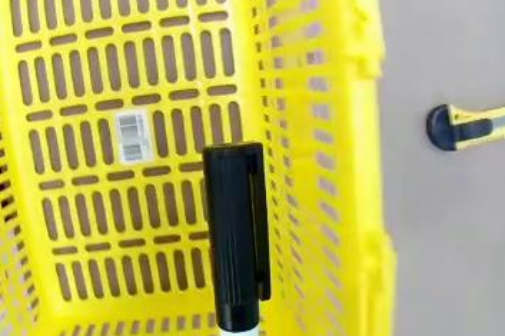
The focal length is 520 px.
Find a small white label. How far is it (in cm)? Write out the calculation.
Pixel: (130, 120)
Edges: (130, 110), (137, 163)
Span in pixels = sqrt((137 - 130)**2 + (163 - 110)**2) = 53 px
True span ~ 3.9 cm
Distance = focal length * true span / span in pixels = 520 * 3.9 / 53 = 38.3 cm
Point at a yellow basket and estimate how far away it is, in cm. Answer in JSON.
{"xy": [19, 70], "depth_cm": 35.7}
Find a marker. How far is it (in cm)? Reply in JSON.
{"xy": [235, 169], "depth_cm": 12.3}
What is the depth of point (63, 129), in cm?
37.2
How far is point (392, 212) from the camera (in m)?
0.396
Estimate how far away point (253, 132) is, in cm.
37.1
